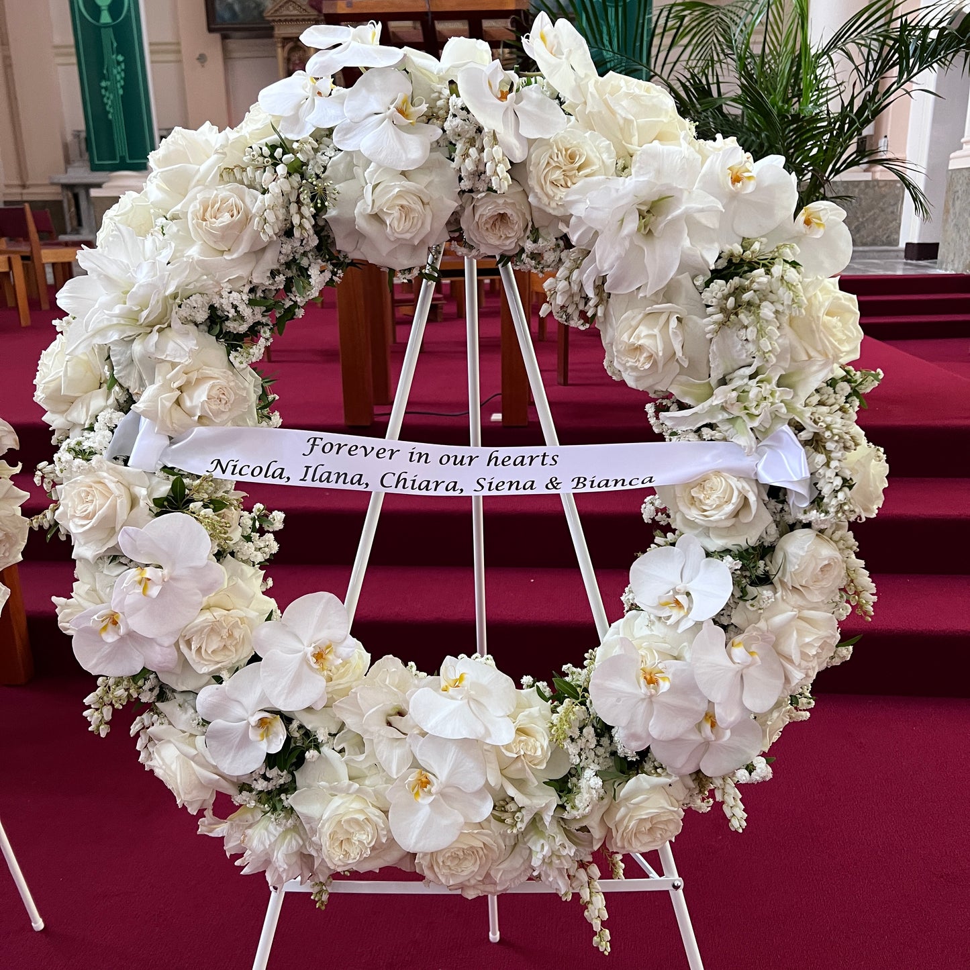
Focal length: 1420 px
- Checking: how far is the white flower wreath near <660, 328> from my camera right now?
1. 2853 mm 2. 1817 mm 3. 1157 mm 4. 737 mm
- 3.
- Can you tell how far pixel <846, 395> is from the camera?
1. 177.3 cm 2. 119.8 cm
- 2.
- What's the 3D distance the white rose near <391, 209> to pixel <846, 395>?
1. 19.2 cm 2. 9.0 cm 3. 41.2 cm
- 3.
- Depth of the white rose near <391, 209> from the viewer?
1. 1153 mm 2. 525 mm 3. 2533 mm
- 1.
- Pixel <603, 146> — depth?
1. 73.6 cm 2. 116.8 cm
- 2.
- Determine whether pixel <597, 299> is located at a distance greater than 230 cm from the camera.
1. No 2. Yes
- 1.
